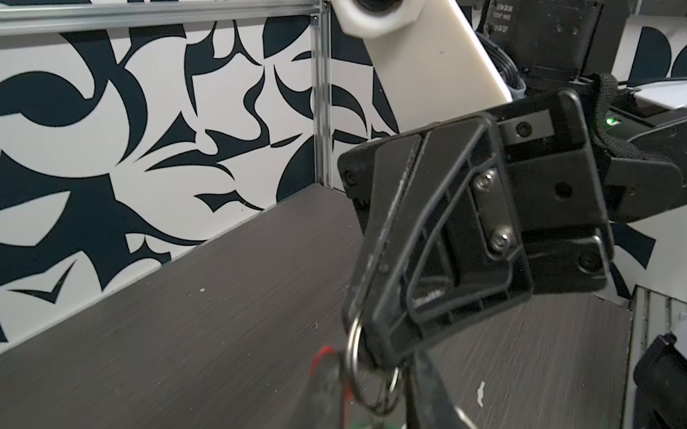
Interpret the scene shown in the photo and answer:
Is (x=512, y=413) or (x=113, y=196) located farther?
(x=113, y=196)

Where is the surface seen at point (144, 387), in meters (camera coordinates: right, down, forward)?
(-0.251, 0.199, 0.552)

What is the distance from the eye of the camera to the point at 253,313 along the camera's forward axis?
0.65m

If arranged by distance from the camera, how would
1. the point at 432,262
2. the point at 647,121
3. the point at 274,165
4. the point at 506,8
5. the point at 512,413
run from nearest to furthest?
the point at 432,262, the point at 506,8, the point at 647,121, the point at 512,413, the point at 274,165

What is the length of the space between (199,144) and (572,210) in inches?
29.27

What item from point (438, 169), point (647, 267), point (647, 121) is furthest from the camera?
point (647, 267)

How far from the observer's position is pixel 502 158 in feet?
0.45

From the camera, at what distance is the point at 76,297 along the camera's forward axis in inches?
27.13

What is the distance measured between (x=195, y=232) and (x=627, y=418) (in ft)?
2.48

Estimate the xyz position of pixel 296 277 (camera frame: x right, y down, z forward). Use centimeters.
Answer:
(-8.0, 9.8, 72.3)

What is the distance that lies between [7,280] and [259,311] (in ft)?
1.16

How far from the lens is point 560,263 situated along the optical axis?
13.7cm

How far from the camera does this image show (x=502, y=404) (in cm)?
51.0

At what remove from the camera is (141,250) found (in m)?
0.75

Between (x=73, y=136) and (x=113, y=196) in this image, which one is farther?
(x=113, y=196)

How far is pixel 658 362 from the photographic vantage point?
1.257 ft

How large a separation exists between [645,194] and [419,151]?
0.528ft

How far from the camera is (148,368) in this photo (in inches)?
22.68

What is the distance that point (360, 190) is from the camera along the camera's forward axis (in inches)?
6.65

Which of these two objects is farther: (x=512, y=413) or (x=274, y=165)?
(x=274, y=165)

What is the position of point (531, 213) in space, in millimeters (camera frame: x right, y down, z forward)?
(70, -1, 141)

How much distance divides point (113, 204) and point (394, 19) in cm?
69.1

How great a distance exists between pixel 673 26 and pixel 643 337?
432 mm
